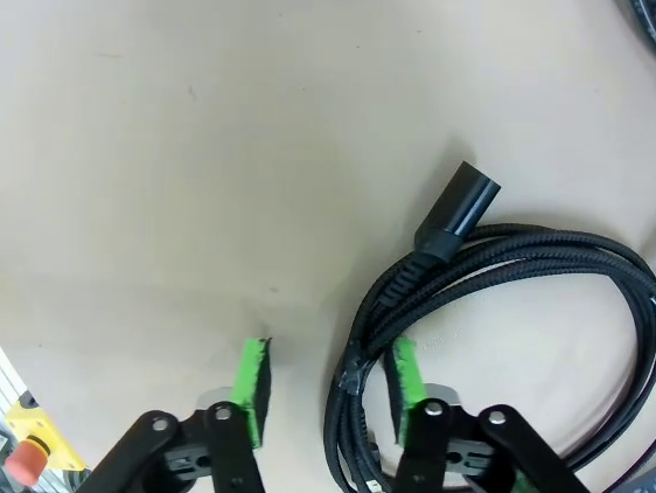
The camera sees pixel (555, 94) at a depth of 5.0 in.
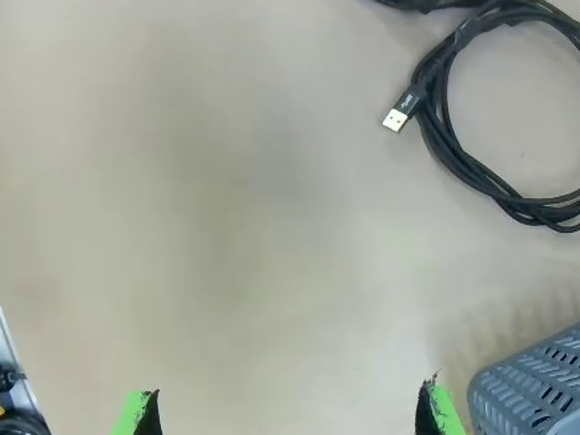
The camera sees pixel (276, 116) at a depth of 12.3 in.
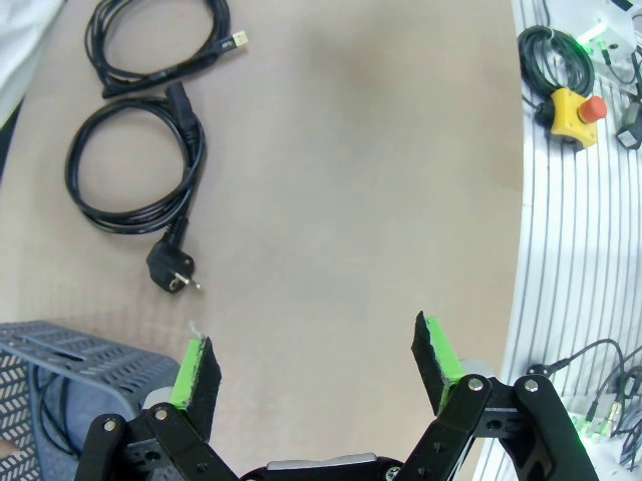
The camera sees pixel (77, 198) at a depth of 12.0 in.
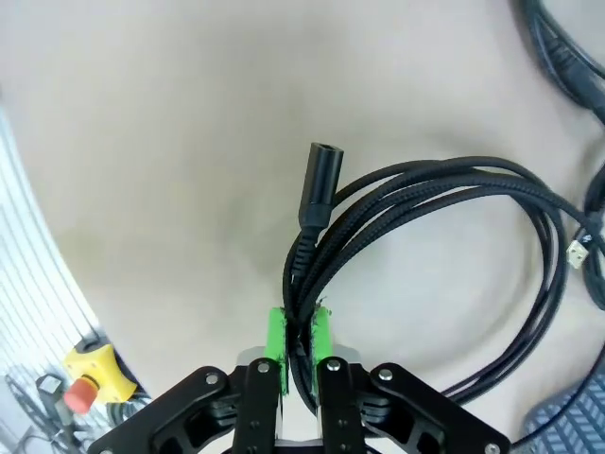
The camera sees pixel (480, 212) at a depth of 7.0 in.
